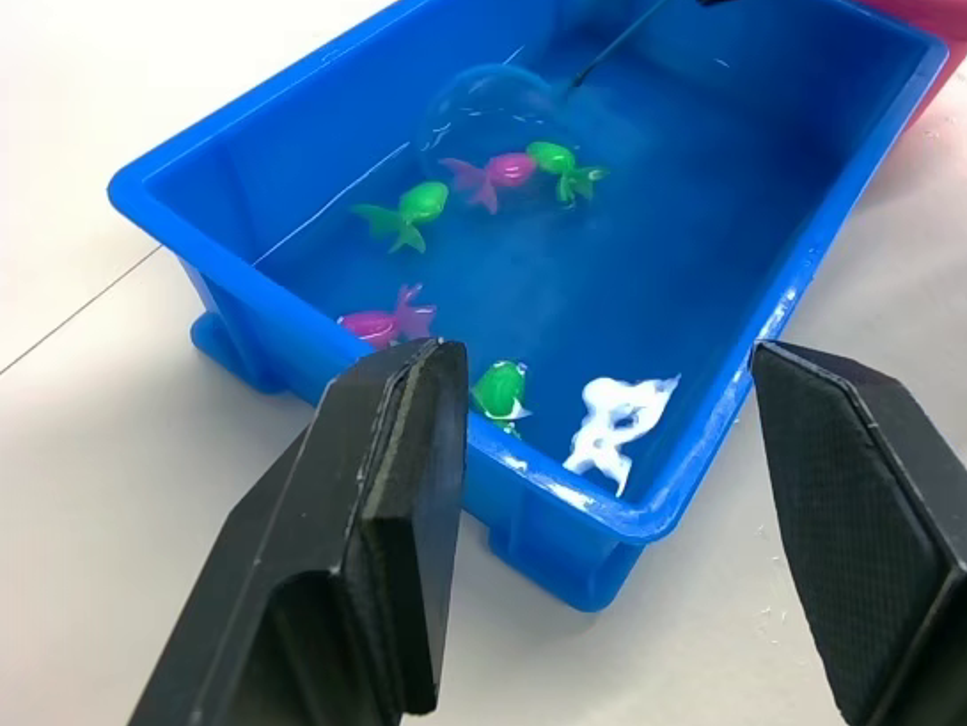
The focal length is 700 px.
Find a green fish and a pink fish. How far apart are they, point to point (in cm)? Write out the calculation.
Green fish: at (419, 205), depth ≈ 26.8 cm
Pink fish: at (510, 169), depth ≈ 28.9 cm
Offset across the image ≈ 3.9 cm
Depth offset = 28.9 − 26.8 = 2.1 cm
Distance = √(offset across the image² + depth offset²) = √(3.9² + 2.1²) = 4.4 cm
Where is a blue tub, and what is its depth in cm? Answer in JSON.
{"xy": [554, 291], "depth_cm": 27.2}
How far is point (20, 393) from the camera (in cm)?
24.6
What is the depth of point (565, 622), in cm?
22.1
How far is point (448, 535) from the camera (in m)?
0.075
